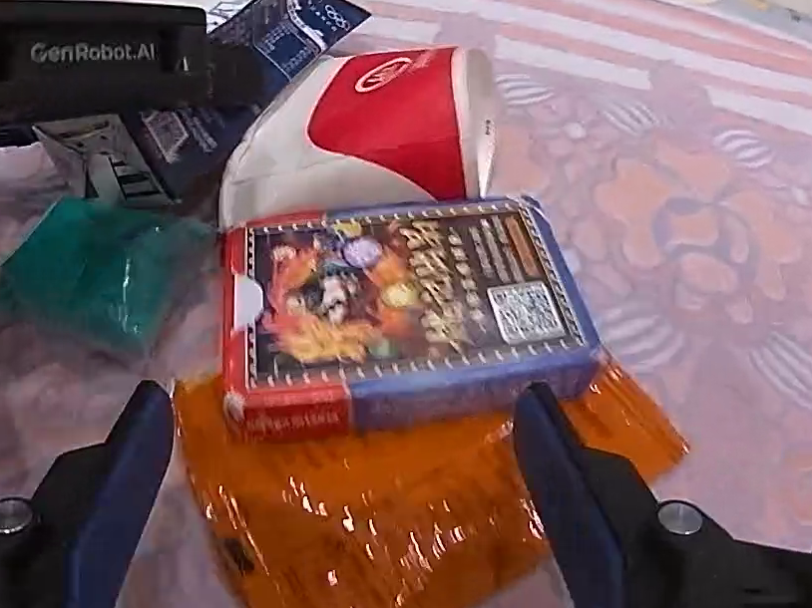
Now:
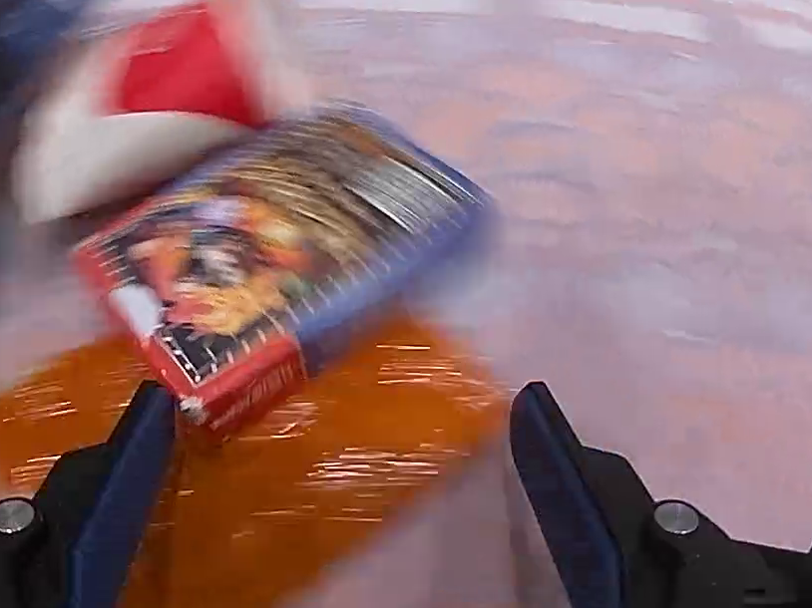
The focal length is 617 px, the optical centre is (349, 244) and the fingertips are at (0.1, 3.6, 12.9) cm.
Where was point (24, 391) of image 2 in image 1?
[199, 382]
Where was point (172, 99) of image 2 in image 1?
[374, 142]
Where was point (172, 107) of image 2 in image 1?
[372, 151]
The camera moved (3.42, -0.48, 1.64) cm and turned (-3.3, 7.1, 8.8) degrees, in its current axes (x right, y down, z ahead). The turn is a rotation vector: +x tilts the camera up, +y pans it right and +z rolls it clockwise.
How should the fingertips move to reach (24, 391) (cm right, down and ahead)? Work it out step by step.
Match in image 1: (199, 382)
Lens distortion: too large to triangulate
Depth ~ 13.6 cm
Right of the camera ~ -8.2 cm
Down from the camera ~ 3.7 cm
Offset = (right, down, depth) - fingertips = (-8.2, 3.7, 13.6) - (0.1, 3.6, 12.9) = (-8.3, 0.1, 0.7) cm
Would the fingertips close on that exact spot? no
